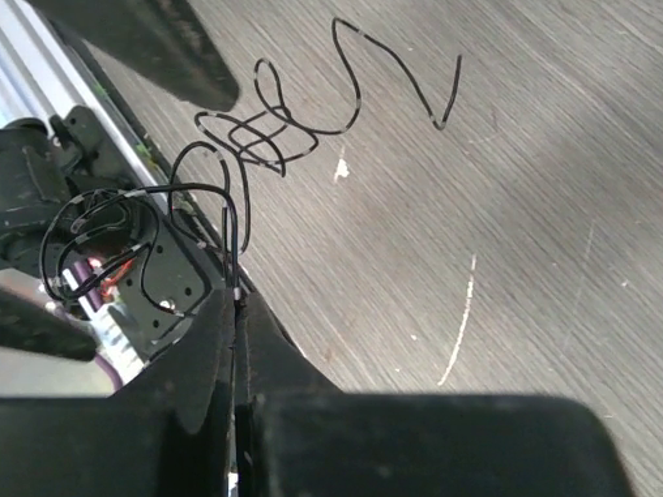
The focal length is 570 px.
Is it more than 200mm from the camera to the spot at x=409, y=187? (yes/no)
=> Yes
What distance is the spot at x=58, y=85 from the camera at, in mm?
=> 459mm
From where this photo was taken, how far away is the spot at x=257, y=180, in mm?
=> 390mm
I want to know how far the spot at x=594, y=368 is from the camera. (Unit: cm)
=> 31.9cm
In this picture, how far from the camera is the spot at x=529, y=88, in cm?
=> 32.6cm
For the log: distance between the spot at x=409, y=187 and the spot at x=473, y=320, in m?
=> 0.086m
